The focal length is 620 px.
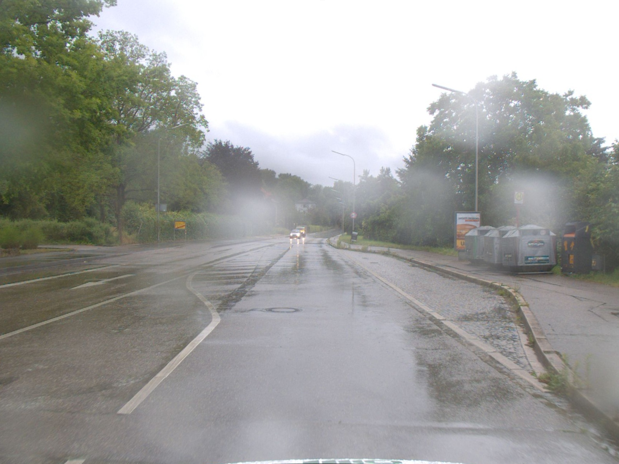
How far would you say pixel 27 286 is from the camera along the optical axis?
614 inches

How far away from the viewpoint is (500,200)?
4198 cm

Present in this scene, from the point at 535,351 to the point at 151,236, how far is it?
139 ft

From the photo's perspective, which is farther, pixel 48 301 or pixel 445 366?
pixel 48 301

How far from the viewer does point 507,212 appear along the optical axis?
40817mm

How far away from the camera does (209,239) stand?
6397 cm

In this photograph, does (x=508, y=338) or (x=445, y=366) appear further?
(x=508, y=338)

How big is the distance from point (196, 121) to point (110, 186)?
1262cm

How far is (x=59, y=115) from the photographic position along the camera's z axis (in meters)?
21.9

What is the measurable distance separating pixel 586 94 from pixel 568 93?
1.21 metres

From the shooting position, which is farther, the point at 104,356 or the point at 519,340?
the point at 519,340

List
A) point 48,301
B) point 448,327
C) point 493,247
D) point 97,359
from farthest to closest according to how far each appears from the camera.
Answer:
point 493,247 > point 48,301 > point 448,327 > point 97,359

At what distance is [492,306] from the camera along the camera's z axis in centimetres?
1325

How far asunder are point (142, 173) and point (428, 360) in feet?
202

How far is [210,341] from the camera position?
8.44m

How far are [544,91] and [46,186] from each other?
35260mm

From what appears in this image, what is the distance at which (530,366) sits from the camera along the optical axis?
24.3ft

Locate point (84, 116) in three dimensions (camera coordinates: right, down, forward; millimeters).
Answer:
(-8587, -4207, 23953)

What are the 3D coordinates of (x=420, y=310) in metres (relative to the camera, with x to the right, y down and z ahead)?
(2.19, 1.48, 12.26)

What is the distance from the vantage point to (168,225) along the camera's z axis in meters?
52.6

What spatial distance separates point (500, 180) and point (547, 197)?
10140 millimetres

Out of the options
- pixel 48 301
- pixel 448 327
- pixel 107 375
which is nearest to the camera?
pixel 107 375

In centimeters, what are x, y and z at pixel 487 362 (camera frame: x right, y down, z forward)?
(215, 150, 750)
